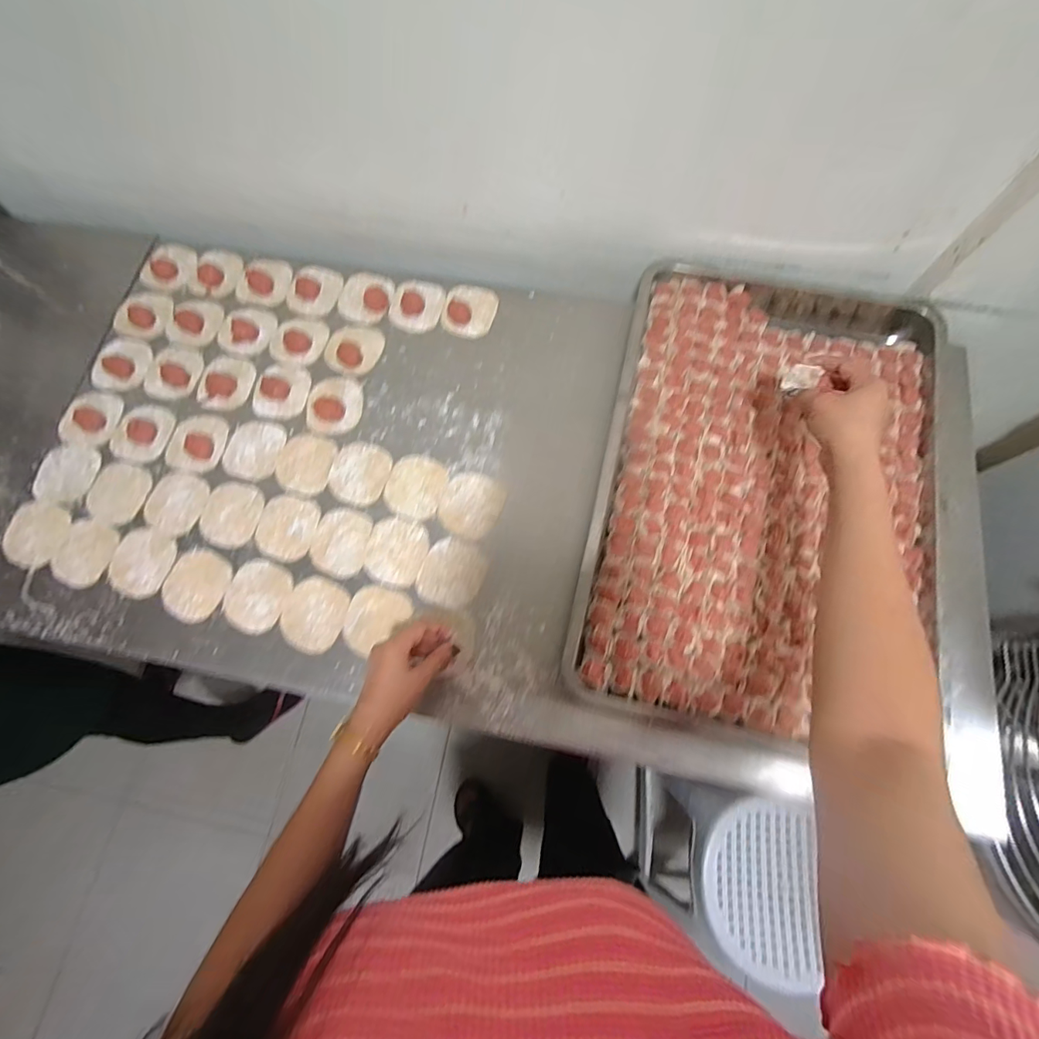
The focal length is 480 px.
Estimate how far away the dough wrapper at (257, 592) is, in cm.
59.0
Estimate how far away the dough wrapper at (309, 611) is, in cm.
58.1
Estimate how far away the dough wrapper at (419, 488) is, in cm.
62.5
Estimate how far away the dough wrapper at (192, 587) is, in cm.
59.6
